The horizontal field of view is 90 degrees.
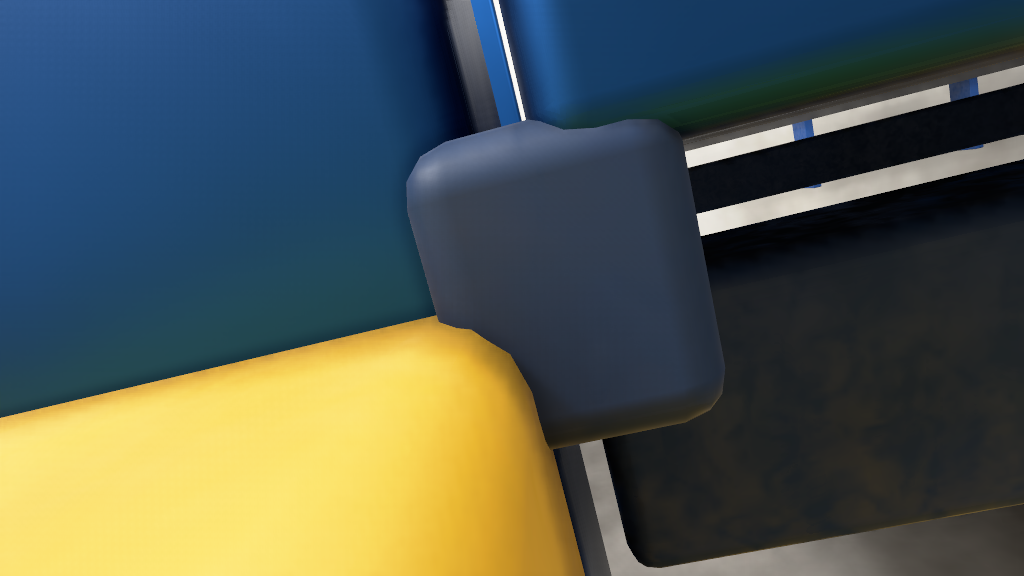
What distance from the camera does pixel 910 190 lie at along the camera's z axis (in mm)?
430

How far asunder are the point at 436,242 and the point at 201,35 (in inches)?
4.38

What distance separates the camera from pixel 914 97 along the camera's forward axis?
449.8 centimetres

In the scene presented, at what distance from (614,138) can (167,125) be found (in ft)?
0.522

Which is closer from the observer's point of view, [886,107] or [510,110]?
[510,110]

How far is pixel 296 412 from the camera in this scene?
0.120 meters

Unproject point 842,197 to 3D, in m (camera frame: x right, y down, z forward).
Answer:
(2.990, -0.819, 4.686)

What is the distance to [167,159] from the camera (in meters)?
0.190

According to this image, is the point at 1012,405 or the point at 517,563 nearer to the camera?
the point at 517,563

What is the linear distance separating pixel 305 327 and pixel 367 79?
3.71 inches

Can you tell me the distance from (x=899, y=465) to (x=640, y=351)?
11.87 inches

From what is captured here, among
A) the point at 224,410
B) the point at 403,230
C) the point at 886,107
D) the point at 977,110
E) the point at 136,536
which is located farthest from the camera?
the point at 886,107

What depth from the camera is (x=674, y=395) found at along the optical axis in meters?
0.175

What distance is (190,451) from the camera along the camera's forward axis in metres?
0.112

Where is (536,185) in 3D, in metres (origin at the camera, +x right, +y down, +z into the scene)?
(0.008, -0.033, 0.164)

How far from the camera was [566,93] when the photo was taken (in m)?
0.160

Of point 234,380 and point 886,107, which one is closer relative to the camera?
point 234,380

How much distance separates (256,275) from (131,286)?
0.165 ft

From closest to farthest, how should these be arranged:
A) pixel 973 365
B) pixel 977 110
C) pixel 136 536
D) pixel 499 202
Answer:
pixel 136 536 < pixel 499 202 < pixel 973 365 < pixel 977 110

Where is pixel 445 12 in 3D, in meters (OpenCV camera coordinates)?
(-0.026, -0.106, 0.199)

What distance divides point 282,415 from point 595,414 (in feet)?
0.333

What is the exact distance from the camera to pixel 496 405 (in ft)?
0.435

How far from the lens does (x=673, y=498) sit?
36.6 centimetres
